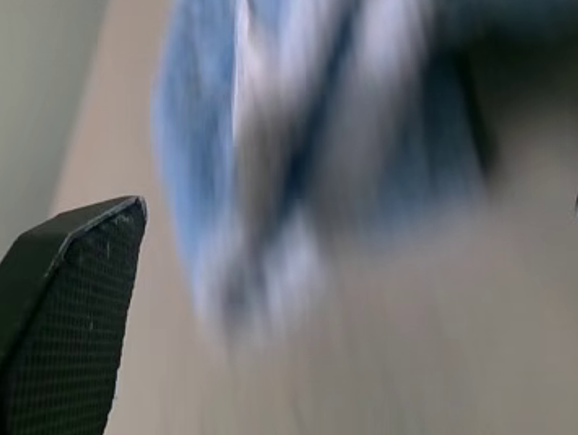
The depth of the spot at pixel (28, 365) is 0.06 metres.
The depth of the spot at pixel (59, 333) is 0.07 metres.
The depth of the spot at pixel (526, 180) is 0.11 metres.
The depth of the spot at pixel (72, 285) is 0.07 metres.
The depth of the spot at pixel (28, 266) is 0.07 metres.
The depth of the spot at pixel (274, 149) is 0.08 metres.
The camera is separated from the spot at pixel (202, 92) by 0.14 metres.
